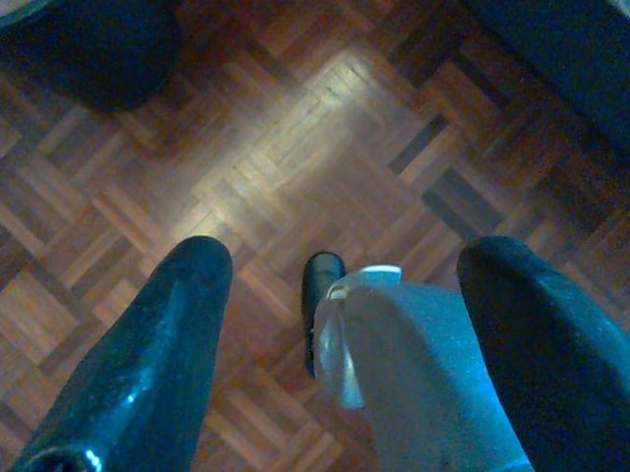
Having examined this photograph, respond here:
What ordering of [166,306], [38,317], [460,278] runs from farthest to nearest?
[38,317] → [460,278] → [166,306]

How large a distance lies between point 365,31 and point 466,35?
167 millimetres

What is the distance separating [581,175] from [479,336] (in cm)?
69.6

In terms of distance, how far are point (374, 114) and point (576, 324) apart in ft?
2.023

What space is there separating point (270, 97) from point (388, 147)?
0.208 metres

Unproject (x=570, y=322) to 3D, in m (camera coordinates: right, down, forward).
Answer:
(0.043, 0.014, 0.065)

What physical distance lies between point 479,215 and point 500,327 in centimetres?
60.8

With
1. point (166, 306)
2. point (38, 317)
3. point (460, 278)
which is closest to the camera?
point (166, 306)

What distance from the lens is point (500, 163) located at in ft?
2.109

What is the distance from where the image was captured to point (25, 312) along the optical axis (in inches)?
24.66

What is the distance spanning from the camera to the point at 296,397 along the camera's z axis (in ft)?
2.060

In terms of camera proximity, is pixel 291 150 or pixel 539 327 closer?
pixel 539 327

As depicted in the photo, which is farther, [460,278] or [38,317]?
[38,317]

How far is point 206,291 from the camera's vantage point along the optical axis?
76mm

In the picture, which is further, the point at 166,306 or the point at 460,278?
the point at 460,278

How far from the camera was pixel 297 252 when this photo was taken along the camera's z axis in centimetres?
63.4

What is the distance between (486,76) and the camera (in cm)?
64.3

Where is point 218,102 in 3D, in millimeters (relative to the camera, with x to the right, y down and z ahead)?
(-152, -217, 637)

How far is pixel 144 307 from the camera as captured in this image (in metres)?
0.067

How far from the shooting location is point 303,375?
62.9cm

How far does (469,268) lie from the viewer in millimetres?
98

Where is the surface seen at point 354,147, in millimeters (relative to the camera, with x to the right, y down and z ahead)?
(69, -145, 639)

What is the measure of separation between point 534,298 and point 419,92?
635 millimetres
